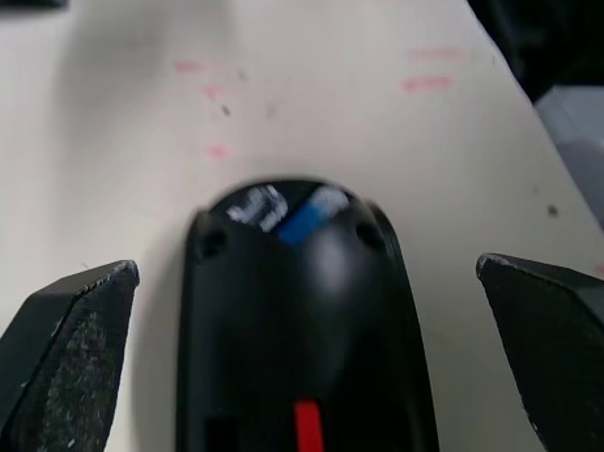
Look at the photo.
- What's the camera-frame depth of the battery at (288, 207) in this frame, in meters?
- approximately 0.148 m
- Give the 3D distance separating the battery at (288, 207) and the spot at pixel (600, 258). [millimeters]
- approximately 99 mm
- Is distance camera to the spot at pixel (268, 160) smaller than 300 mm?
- yes
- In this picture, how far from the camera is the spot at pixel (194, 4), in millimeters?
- approximately 249 mm
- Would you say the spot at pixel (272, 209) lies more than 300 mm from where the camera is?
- no
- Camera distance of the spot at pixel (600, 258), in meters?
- approximately 0.166 m
